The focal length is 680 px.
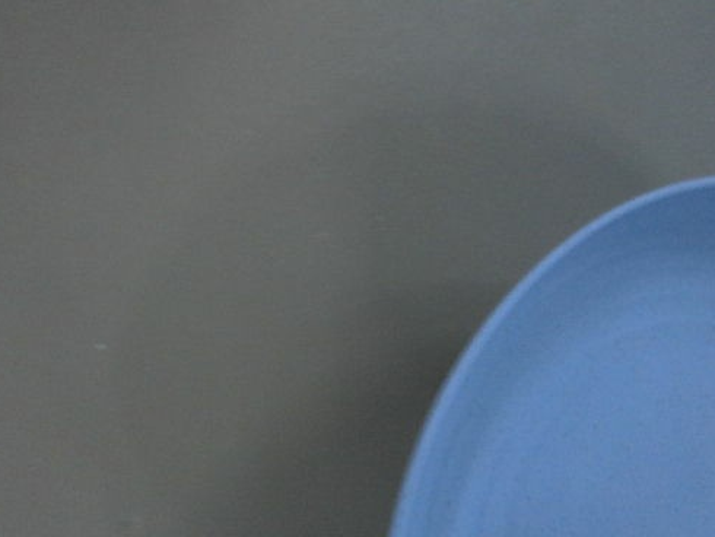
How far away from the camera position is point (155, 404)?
18.9cm

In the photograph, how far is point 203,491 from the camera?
193 millimetres

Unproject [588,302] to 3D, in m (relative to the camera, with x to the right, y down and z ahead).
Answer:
(0.064, 0.010, 0.192)

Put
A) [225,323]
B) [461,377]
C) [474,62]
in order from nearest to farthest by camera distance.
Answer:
1. [461,377]
2. [225,323]
3. [474,62]

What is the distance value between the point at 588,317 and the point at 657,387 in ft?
0.108

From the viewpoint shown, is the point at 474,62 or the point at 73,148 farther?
the point at 474,62

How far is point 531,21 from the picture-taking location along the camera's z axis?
0.228m

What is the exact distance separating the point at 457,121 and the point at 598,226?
0.061 m

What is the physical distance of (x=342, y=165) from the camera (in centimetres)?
20.7

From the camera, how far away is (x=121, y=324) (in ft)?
0.613

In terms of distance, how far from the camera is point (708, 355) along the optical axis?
20.7cm

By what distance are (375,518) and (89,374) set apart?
0.097 metres

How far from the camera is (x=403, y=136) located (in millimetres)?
213

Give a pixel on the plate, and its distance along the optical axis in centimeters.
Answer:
[623, 439], 20.0 centimeters

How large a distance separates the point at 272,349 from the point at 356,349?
2.6 cm

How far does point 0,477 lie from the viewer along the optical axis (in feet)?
0.581

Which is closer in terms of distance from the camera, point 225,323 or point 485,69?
point 225,323

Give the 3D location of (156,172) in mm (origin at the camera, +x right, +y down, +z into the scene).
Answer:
(-57, -27, 190)
